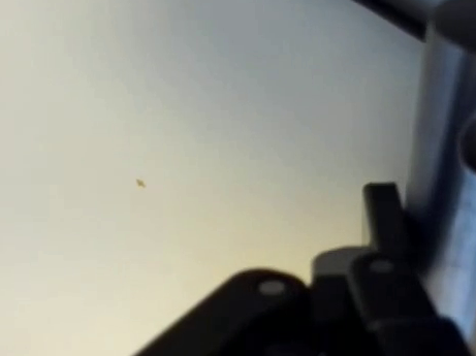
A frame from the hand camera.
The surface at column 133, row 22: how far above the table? 0.0 inches
